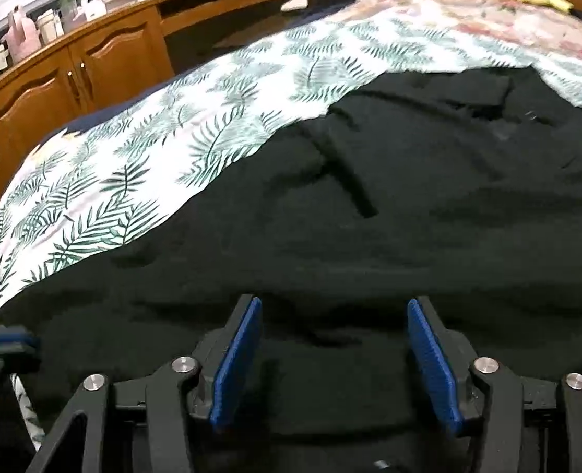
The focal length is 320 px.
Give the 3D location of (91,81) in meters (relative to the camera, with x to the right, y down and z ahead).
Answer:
(-0.696, -0.500, 0.863)

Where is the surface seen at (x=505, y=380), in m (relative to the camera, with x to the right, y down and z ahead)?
(0.054, 0.039, 0.066)

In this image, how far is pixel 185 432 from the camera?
0.060 meters

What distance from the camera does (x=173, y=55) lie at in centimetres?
114.4

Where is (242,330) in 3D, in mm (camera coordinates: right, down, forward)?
(-16, 31, 105)

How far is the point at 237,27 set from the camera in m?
1.331

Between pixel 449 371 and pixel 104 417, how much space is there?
9.1 centimetres

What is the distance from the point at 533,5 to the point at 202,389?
164.6 centimetres

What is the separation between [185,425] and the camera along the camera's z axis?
0.062 meters

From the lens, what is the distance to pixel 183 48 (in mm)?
1172

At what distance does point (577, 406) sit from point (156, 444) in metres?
0.099

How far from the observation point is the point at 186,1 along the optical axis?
107.0cm

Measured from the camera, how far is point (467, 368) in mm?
75

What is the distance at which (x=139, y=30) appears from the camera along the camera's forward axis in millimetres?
929

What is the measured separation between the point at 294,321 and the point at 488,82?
428 millimetres

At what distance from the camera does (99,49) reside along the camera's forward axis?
2.749ft

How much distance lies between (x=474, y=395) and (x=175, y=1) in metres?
1.490

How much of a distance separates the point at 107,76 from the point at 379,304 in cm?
117.0
